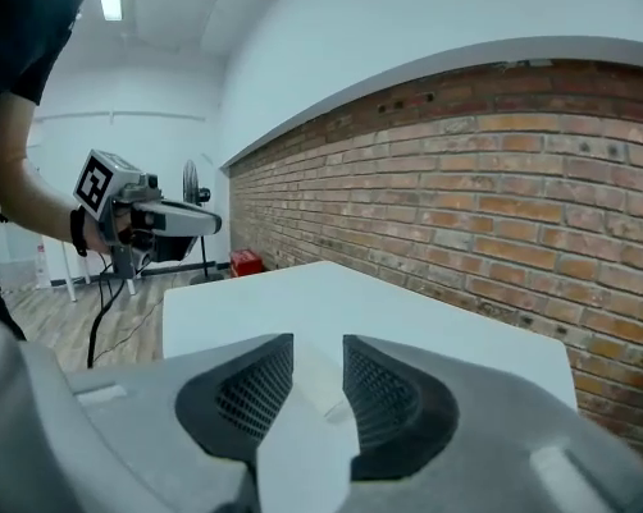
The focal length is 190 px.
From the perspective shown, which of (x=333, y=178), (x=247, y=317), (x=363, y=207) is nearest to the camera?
(x=247, y=317)

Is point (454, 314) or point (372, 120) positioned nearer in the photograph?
point (454, 314)

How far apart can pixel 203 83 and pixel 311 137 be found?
2391 mm

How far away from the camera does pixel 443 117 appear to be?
17.79 inches

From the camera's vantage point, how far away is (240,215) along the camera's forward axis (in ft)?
6.809

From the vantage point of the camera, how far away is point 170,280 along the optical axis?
6.879ft

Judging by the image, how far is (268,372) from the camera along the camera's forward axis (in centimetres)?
8.9

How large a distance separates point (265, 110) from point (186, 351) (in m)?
1.336

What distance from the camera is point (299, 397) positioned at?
0.762 feet

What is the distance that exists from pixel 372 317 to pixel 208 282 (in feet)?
7.429

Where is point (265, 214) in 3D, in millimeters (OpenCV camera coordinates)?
(-454, -342, 1516)

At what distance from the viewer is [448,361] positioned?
7.4 cm

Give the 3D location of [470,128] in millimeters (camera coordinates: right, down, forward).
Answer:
(428, -358, 404)

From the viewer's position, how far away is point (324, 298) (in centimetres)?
50.4

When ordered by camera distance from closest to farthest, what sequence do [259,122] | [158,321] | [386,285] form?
[386,285], [259,122], [158,321]

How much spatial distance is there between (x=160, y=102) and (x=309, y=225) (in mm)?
2613

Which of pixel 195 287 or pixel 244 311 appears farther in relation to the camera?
pixel 195 287

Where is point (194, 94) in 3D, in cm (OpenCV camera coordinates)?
(-166.7, -209.5, 175.4)

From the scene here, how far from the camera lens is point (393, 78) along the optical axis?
0.457m

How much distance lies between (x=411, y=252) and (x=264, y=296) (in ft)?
1.619

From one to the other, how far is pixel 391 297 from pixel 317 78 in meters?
0.913

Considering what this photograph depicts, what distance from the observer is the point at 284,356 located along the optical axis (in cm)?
10.4

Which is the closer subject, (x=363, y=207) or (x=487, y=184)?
(x=487, y=184)
